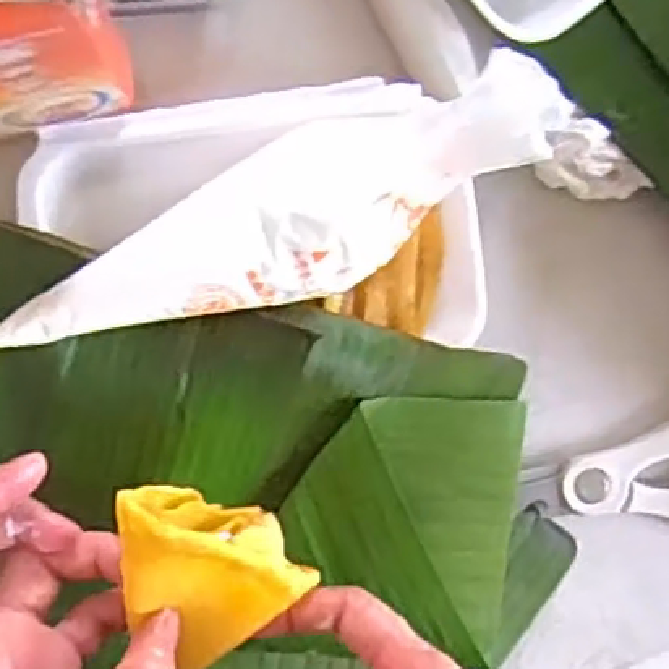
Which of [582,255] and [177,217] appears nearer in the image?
[177,217]

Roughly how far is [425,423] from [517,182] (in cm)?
11.1

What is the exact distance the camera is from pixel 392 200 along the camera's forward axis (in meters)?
0.39

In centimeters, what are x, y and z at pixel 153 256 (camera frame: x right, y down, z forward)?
(-7.0, -3.0, 39.3)

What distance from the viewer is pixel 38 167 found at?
40.1cm

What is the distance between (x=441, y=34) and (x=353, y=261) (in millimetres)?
102

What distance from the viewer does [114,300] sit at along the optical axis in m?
0.39

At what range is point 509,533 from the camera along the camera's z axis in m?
0.44

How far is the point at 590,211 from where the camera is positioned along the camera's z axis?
0.44 meters

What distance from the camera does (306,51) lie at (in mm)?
432

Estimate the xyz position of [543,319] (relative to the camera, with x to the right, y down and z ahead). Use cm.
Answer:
(9.1, -0.6, 44.1)

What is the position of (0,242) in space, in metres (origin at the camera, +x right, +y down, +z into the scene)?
(-0.130, -0.036, 0.398)

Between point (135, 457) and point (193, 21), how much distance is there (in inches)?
7.17

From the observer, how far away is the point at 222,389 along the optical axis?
0.41 m

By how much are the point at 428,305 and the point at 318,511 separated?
98 mm

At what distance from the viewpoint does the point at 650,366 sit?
43.9cm

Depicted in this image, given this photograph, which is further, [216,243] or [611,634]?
[611,634]

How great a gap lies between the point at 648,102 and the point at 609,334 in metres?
0.10

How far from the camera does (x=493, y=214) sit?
43.7cm

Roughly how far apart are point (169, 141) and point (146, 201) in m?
0.03
